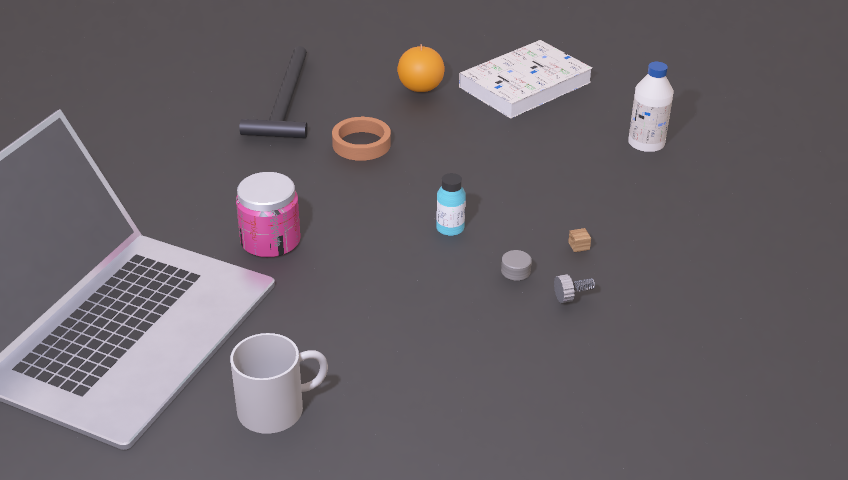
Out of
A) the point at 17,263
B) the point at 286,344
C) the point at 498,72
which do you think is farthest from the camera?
the point at 498,72

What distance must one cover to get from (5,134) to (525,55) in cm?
91.7

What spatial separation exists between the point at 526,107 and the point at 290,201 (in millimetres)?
546

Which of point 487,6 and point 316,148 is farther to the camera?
point 487,6

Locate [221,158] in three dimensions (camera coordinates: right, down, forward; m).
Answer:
(-0.330, -0.133, 1.889)

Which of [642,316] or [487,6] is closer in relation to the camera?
[642,316]

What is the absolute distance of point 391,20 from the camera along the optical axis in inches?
89.80

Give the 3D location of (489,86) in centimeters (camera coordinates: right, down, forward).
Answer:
(11.4, -26.8, 202.2)

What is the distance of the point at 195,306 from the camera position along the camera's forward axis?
62.21 inches

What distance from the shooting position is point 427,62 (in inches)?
79.25

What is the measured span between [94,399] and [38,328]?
0.546ft

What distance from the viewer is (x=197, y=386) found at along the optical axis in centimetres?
147.6

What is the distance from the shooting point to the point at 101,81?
2081 millimetres

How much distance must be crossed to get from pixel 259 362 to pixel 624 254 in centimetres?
57.7

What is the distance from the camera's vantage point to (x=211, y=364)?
1.508 m

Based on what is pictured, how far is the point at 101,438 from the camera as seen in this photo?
4.572 feet

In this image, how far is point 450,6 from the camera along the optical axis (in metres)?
2.332
